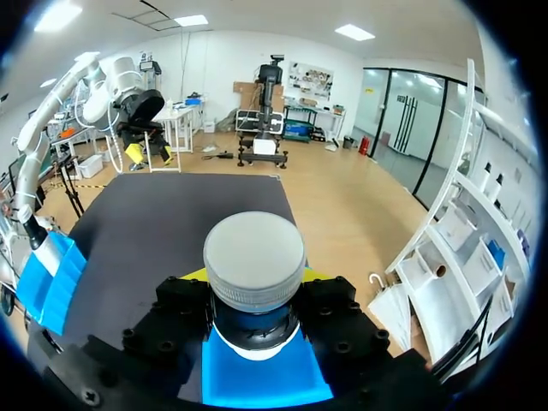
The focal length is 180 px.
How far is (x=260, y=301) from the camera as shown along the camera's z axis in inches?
2.60

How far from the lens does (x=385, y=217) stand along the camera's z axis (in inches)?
71.22

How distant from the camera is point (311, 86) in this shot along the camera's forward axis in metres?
3.530

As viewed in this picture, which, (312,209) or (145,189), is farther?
(312,209)

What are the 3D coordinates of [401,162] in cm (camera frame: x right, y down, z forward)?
(266.4, -74.0, 272.2)

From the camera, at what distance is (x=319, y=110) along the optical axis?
12.123ft

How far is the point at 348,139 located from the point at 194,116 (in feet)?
11.272

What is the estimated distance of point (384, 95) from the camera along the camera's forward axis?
2.828 m

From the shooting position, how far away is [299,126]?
3.641m

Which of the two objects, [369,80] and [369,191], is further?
[369,80]

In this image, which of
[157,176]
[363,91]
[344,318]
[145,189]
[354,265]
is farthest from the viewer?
[363,91]

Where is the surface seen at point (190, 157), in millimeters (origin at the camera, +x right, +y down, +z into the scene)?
(-1107, -640, 2531)

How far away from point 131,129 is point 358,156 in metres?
4.015

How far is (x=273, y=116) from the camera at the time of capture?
3122mm

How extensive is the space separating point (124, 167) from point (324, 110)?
13.737 feet

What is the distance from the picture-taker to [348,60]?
10.117 ft

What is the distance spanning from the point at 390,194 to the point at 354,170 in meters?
0.761

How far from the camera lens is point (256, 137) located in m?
2.475

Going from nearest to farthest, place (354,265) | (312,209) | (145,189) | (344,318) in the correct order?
(344,318) < (145,189) < (354,265) < (312,209)

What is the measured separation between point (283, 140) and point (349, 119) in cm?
211.0

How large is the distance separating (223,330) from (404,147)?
12.624 feet

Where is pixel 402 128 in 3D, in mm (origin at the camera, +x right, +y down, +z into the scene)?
(2702, -1392, 2547)

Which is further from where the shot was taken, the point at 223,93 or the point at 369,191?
the point at 223,93
